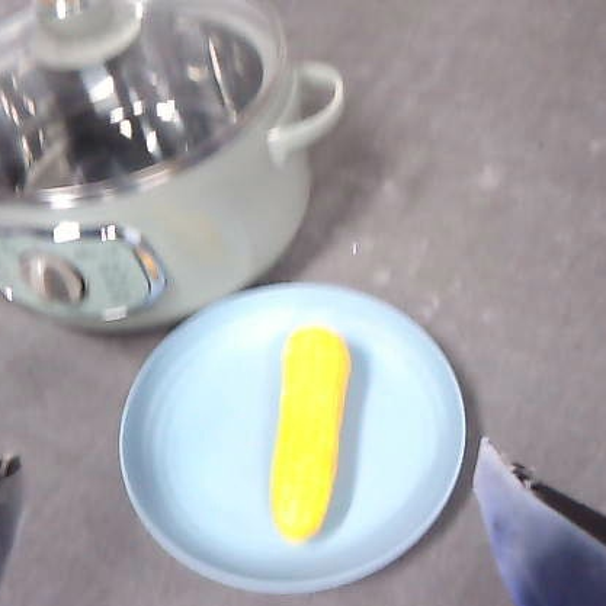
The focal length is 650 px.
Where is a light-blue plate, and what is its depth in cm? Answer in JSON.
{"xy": [189, 436], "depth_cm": 40.3}
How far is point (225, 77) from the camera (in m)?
0.487
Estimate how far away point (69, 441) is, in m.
0.422
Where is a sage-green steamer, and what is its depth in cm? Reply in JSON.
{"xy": [201, 217], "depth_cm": 38.0}
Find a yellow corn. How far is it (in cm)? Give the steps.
Location: (310, 409)
Opposite edges: (298, 543), (320, 326)
Size in pixels = sqrt((320 - 298)^2 + (543 - 326)^2) = 218 px
True size: about 12.8 cm
Distance = focal length * true size / size in pixels = 650 * 12.8 / 218 = 38.2 cm
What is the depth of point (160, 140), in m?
0.532
